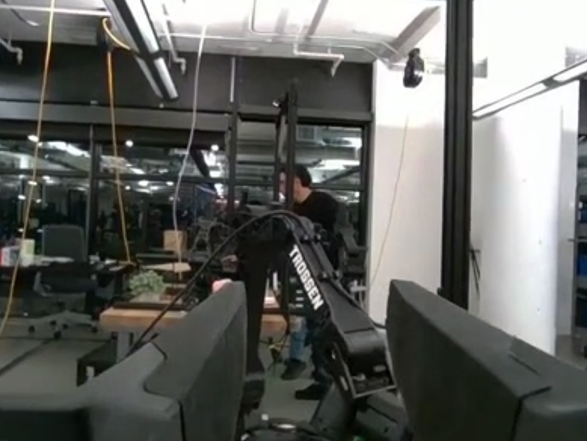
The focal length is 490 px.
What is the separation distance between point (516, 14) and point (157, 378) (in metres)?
4.53

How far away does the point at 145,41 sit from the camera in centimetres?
307.8

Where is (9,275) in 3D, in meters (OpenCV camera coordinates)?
(-2.380, 0.462, 3.988)

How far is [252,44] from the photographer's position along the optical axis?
205.61 inches

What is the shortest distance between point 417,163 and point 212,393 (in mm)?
5146

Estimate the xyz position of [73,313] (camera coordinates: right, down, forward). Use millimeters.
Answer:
(-2043, 860, 4441)

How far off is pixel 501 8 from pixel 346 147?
6.811ft

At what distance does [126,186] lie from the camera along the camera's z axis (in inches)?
194.79

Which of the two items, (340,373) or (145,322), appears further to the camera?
(145,322)

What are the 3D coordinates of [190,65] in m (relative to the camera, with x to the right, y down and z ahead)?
(-1.135, -1.706, 5.334)

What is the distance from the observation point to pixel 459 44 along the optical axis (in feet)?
2.73

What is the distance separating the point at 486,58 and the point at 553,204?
1.41m

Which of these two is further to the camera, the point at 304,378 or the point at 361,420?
the point at 304,378

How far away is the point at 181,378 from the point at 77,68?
5.64 metres

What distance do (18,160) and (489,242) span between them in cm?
459.4

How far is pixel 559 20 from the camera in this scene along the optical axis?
3784mm

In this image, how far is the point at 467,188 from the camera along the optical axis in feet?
2.65

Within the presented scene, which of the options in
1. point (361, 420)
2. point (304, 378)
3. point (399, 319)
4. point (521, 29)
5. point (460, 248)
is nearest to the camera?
point (399, 319)

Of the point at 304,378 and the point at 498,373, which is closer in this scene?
the point at 498,373

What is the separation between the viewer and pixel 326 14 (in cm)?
460.9

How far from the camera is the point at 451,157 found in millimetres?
817

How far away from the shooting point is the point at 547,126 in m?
4.38

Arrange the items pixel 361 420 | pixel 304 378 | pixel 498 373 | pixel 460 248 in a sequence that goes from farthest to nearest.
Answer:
pixel 304 378
pixel 460 248
pixel 361 420
pixel 498 373
